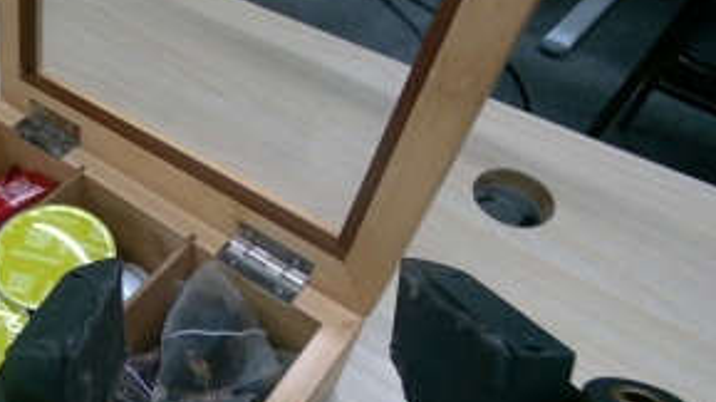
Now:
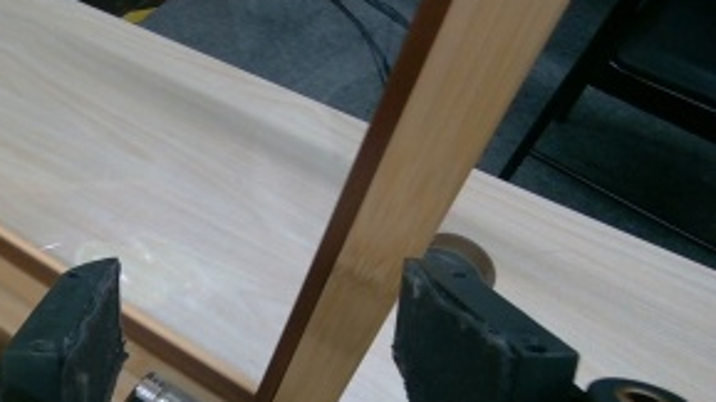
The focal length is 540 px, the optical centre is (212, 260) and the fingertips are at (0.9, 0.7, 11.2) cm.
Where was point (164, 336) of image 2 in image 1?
[257, 192]
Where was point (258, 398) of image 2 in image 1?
[342, 236]
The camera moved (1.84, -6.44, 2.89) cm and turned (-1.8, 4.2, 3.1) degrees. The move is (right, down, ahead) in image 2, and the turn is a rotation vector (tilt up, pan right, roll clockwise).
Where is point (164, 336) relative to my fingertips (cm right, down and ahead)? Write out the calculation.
Same point in image 1: (257, 192)
Lens distortion: small
Without the rotation = (257, 192) rotated by (1.8, -4.2, -3.1) degrees = (213, 174)
Parallax in y = 174 - 336 = -162 px
Pixels from centre = 174 - 260 = -86 px
Depth = (focal length * move down - pixels from centre * move ahead) / parallax = (540 * (-6.44) - (-86) * 2.89) / (-162) = (-3477.6 - (-248.54)) / (-162) = -3229.06 / (-162) = 19.9 cm
Right of the camera = (x - centre x) * depth / focal length = (164 - 212) * 19.9 / 540 = -1.8 cm
Down from the camera = (y - centre y) * depth / focal length = (336 - 260) * 19.9 / 540 = 2.8 cm
Offset = (right, down, depth) - fingertips = (-1.8, 2.8, 19.9) - (0.9, 0.7, 11.2) = (-2.7, 2.1, 8.7) cm
Between the fingers? no
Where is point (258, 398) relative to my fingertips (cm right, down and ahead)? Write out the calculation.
Same point in image 1: (342, 236)
Lens distortion: small
Without the rotation = (342, 236) rotated by (1.8, -4.2, -3.1) degrees = (299, 214)
Parallax in y = 214 - 398 = -184 px
Pixels from centre = 214 - 260 = -46 px
Depth = (focal length * move down - pixels from centre * move ahead) / parallax = (540 * (-6.44) - (-46) * 2.89) / (-184) = (-3477.6 - (-132.94)) / (-184) = -3344.66 / (-184) = 18.2 cm
Right of the camera = (x - centre x) * depth / focal length = (258 - 212) * 18.2 / 540 = 1.6 cm
Down from the camera = (y - centre y) * depth / focal length = (398 - 260) * 18.2 / 540 = 4.7 cm
Offset = (right, down, depth) - fingertips = (1.6, 4.7, 18.2) - (0.9, 0.7, 11.2) = (0.7, 4.0, 7.0) cm
Between the fingers? no
